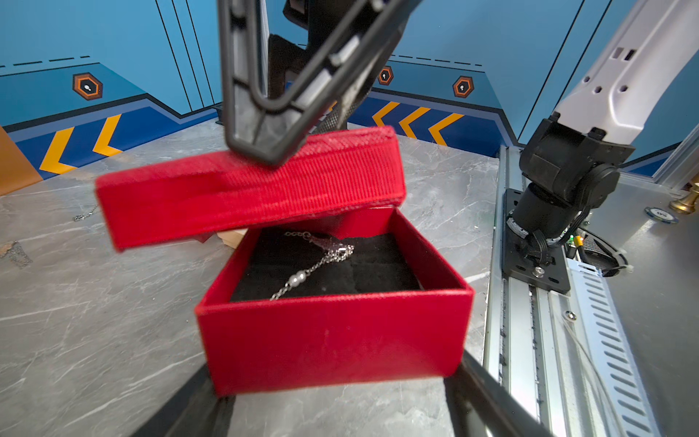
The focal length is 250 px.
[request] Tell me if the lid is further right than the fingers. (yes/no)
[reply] no
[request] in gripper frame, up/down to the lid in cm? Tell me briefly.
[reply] 6.3 centimetres up.
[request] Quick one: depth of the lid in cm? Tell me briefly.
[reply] Somewhere near 6.8 centimetres.
